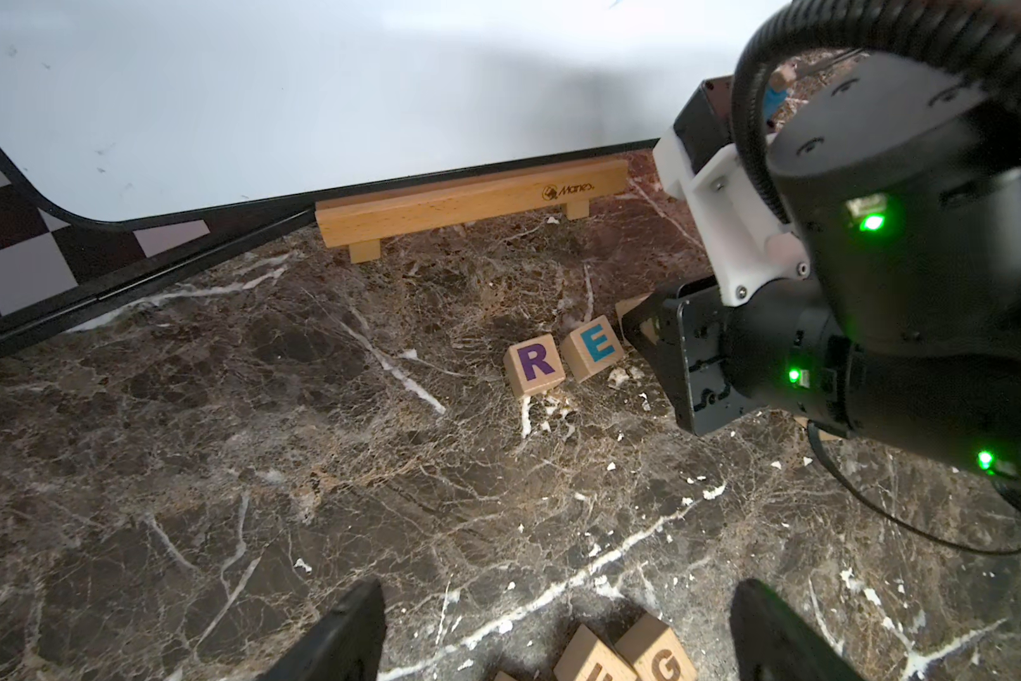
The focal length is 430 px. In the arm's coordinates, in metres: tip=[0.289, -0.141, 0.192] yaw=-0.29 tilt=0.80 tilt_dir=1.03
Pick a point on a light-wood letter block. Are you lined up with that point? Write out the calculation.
Light-wood letter block: at (593, 674)
Spot straight below the gripper: (478, 536)
Error right in the picture ≈ 0.062 m
Error up in the picture ≈ -0.065 m
Picture right, in the arm's axes = (cos(yaw), sin(yaw)) = (cos(-0.29), sin(-0.29)) = (0.958, -0.286)
Picture up, in the arm's axes = (-sin(yaw), cos(yaw)) = (0.286, 0.958)
Move = error right × picture right + error up × picture up = 0.062 × (0.958, -0.286) + (-0.065) × (0.286, 0.958) = (0.041, -0.080) m
Target = tip + move = (0.289, -0.141) + (0.041, -0.080) = (0.330, -0.221) m
Distance to move = √(0.041² + (-0.080)²) = 0.090 m
Lined up (within 0.02 m)? 0.090 ≥ 0.02, so no
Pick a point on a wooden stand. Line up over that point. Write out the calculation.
Wooden stand: at (357, 220)
Spot straight below the gripper: (478, 536)
Error right in the picture ≈ -0.079 m
Error up in the picture ≈ 0.155 m
Picture right, in the arm's axes = (cos(yaw), sin(yaw)) = (cos(-0.29), sin(-0.29)) = (0.958, -0.286)
Picture up, in the arm's axes = (-sin(yaw), cos(yaw)) = (0.286, 0.958)
Move = error right × picture right + error up × picture up = -0.079 × (0.958, -0.286) + 0.155 × (0.286, 0.958) = (-0.031, 0.171) m
Target = tip + move = (0.289, -0.141) + (-0.031, 0.171) = (0.258, 0.030) m
Distance to move = √((-0.031)² + 0.171²) = 0.174 m
Already lined up (within 0.02 m)? 0.174 ≥ 0.02, so no
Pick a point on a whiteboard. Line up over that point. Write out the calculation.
Whiteboard: at (171, 102)
Spot straight below the gripper: (478, 536)
Error right in the picture ≈ -0.149 m
Error up in the picture ≈ 0.174 m
Picture right, in the arm's axes = (cos(yaw), sin(yaw)) = (cos(-0.29), sin(-0.29)) = (0.958, -0.286)
Picture up, in the arm's axes = (-sin(yaw), cos(yaw)) = (0.286, 0.958)
Move = error right × picture right + error up × picture up = -0.149 × (0.958, -0.286) + 0.174 × (0.286, 0.958) = (-0.093, 0.209) m
Target = tip + move = (0.289, -0.141) + (-0.093, 0.209) = (0.196, 0.068) m
Distance to move = √((-0.093)² + 0.209²) = 0.229 m
Already lined up (within 0.02 m)? 0.229 ≥ 0.02, so no
